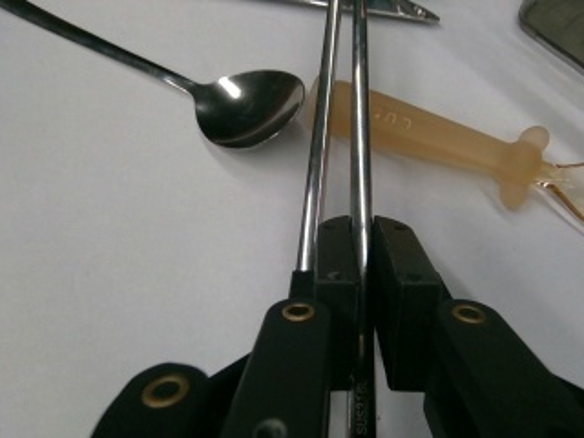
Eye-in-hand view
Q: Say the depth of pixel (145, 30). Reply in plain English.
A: 0.182 m.
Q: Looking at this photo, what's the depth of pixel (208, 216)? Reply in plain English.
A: Depth: 0.139 m.
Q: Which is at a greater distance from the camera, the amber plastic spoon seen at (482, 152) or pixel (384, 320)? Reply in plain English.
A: I think the amber plastic spoon seen at (482, 152).
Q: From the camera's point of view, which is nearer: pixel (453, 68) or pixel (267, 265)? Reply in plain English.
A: Pixel (267, 265) is closest.
